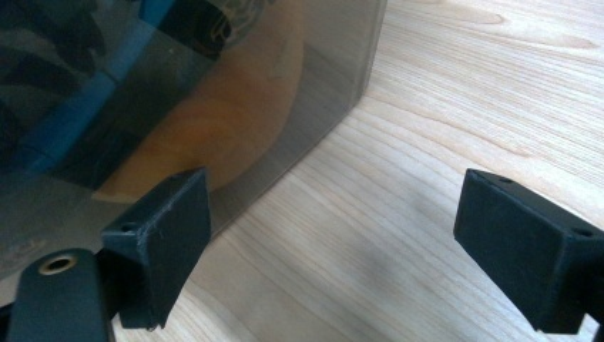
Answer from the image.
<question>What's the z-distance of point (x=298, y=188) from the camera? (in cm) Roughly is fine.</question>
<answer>15 centimeters</answer>
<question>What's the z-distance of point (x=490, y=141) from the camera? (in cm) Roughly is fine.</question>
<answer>15 centimeters</answer>
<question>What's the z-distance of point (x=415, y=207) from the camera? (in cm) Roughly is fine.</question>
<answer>14 centimeters</answer>
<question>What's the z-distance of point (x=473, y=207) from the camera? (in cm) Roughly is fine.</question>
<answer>9 centimeters</answer>
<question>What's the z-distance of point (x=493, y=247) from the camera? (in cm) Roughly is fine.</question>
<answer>8 centimeters</answer>
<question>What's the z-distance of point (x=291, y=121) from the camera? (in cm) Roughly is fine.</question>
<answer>14 centimeters</answer>
